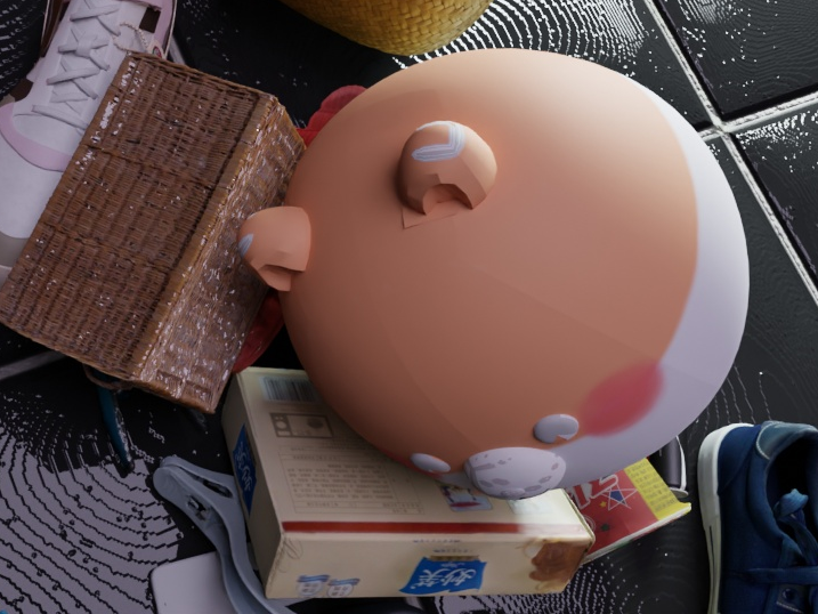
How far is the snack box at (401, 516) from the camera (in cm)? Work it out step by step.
Edge pixels: (247, 533), (589, 526)
True size: about 22.5 cm
Size in pixels = sqrt((589 - 247)^2 + (533 - 526)^2) = 342 px
Focal length: about 1050 px
Depth = focal length * true size / size in pixels = 1050 * 22.5 / 342 = 69.1 cm
